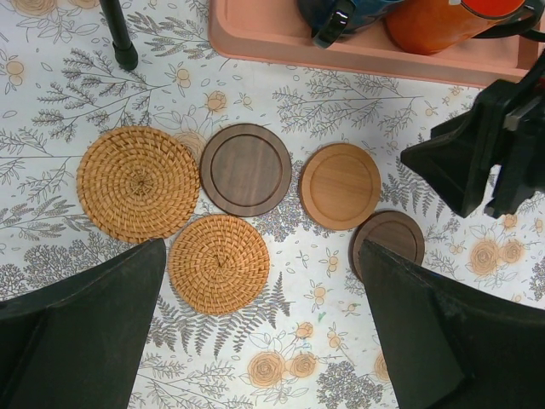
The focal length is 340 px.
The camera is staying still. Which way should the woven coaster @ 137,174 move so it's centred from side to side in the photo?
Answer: Right
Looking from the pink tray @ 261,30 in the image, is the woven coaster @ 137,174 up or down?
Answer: Down
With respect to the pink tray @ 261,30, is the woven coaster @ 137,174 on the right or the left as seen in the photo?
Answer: Left
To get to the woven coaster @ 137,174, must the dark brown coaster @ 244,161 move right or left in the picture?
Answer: Left
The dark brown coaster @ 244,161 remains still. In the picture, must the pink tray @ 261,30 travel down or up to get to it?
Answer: Down
